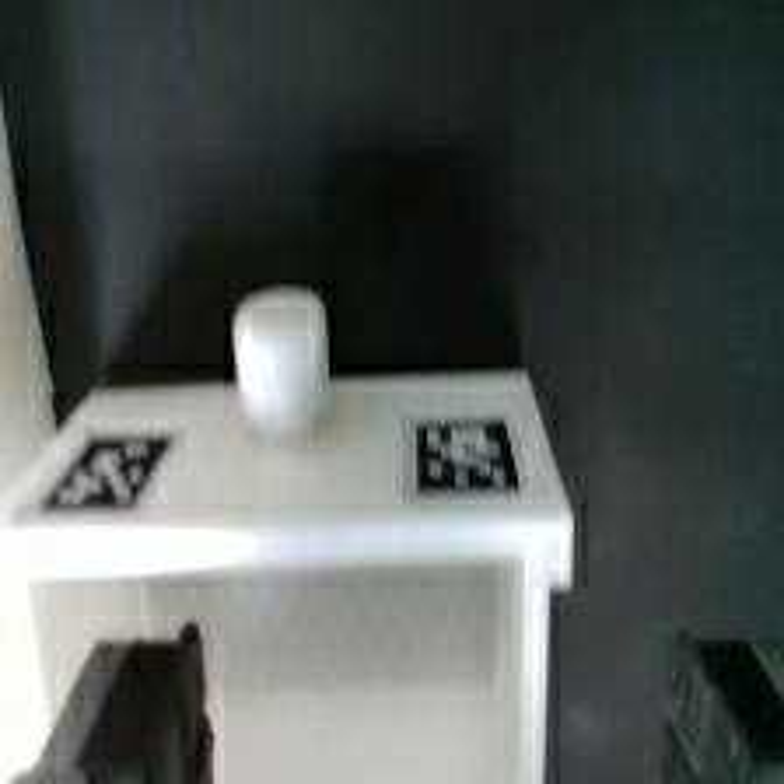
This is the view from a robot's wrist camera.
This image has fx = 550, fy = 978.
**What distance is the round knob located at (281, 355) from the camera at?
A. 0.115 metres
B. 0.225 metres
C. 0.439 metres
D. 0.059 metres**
A

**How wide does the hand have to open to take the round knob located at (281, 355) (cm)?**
1.9 centimetres

